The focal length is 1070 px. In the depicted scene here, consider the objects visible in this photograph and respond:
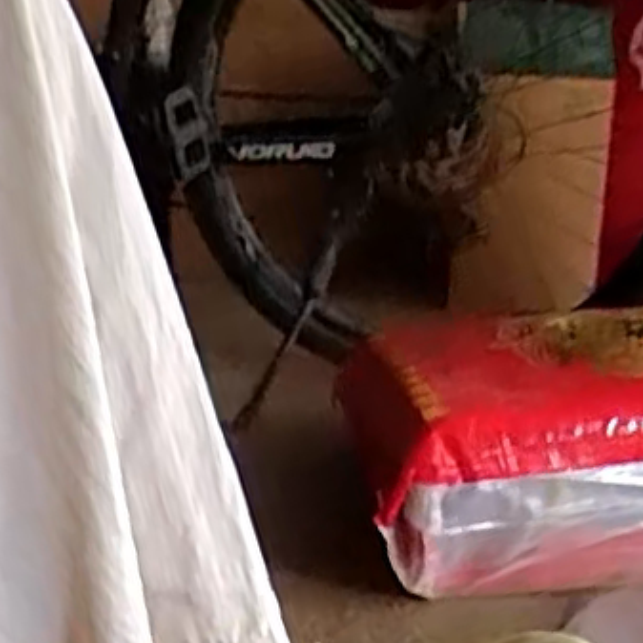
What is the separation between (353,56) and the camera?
1.189 m

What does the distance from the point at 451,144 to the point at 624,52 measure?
0.854 m

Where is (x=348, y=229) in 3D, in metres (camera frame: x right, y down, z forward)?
(0.032, -0.102, 1.241)

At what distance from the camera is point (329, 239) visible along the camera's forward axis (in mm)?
1247

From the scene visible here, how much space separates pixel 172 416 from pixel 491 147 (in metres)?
0.924

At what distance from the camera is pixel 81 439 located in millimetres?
348

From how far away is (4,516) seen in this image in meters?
0.359

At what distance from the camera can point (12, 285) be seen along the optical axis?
0.335 m

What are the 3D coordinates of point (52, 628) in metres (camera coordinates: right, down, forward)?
(-0.097, 0.111, 0.385)

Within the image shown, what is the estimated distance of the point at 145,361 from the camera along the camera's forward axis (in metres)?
0.367

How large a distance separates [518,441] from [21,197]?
1.792 ft

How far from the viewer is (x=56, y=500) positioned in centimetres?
35.8

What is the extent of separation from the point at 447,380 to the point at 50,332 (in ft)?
1.882

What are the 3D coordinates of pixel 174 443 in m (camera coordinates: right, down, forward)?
(-0.051, 0.043, 0.375)

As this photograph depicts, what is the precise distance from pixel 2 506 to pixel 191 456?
6.5 cm

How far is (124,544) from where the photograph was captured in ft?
1.184

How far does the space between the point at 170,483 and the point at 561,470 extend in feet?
1.651

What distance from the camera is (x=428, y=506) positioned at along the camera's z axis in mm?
799
